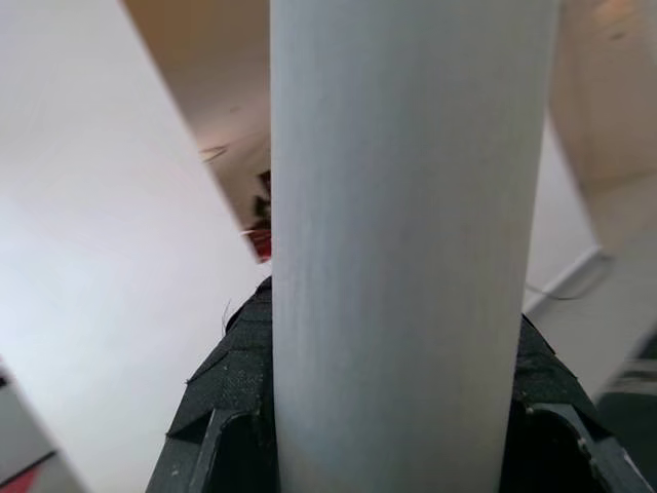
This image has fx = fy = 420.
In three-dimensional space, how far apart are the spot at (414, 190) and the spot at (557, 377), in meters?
My estimate is 0.037 meters.
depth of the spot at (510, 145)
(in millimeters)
59 millimeters.
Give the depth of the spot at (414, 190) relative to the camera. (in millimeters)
It's about 57 millimeters away.
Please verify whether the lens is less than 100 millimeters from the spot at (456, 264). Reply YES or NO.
YES
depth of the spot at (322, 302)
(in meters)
Estimated at 0.056 meters.
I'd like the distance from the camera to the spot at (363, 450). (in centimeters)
5.6 centimeters, roughly.
